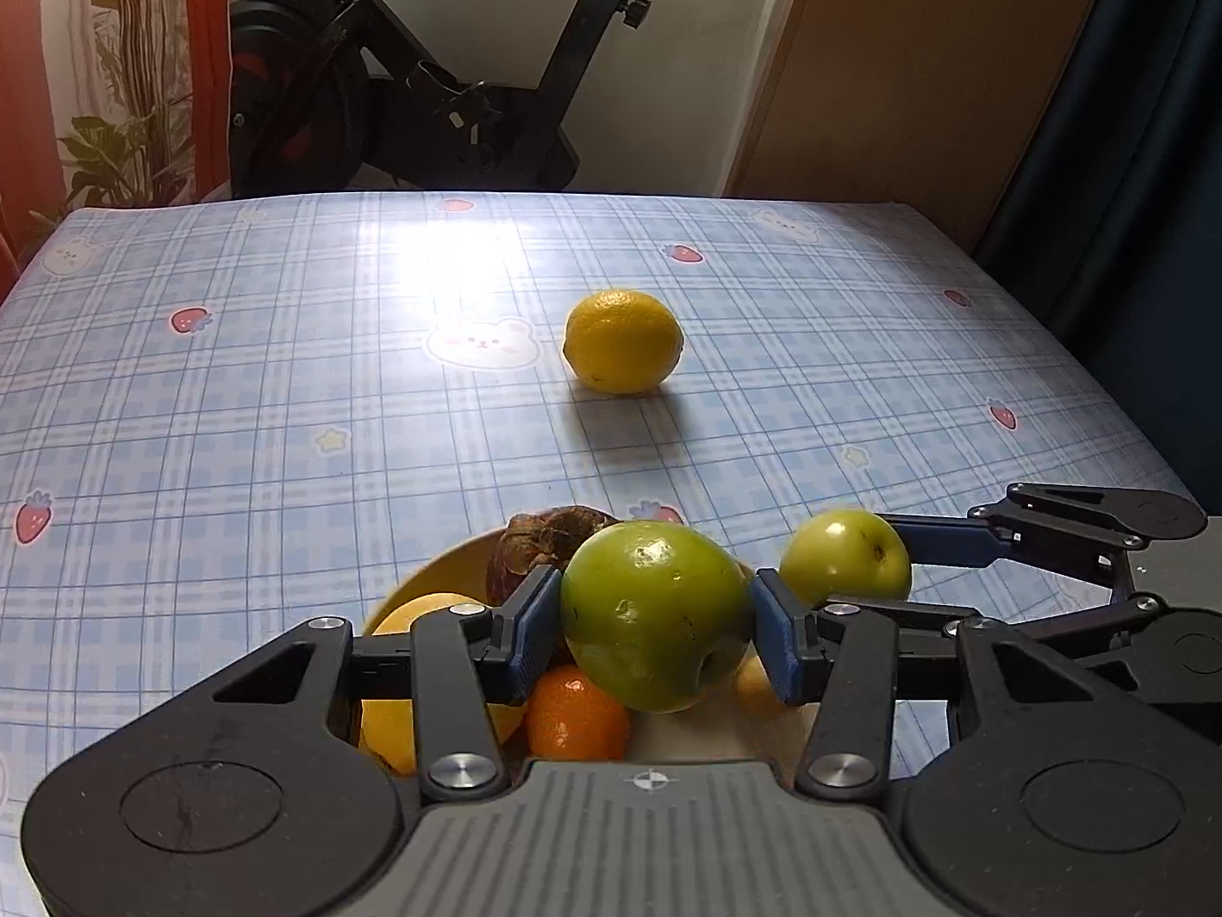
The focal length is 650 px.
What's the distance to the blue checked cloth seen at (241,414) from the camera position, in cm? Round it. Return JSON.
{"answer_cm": 27}
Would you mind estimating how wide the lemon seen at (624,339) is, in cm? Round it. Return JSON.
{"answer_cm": 6}
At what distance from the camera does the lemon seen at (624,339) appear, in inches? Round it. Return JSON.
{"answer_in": 12}
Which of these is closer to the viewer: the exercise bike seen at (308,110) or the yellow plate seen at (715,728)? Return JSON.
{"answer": "yellow plate"}
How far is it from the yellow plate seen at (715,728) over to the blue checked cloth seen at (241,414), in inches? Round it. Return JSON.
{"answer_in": 10}
